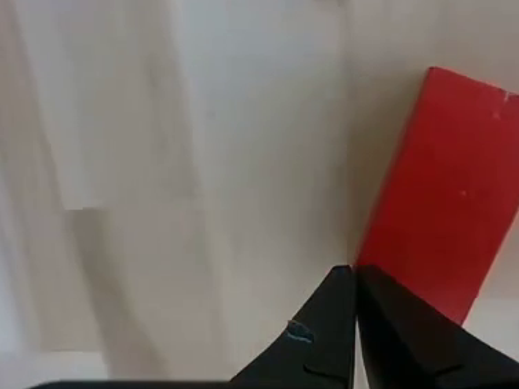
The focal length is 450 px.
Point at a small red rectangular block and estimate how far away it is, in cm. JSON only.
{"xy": [479, 133], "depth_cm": 9.7}
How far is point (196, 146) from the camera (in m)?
0.120
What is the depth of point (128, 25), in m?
0.114
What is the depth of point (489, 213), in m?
0.101
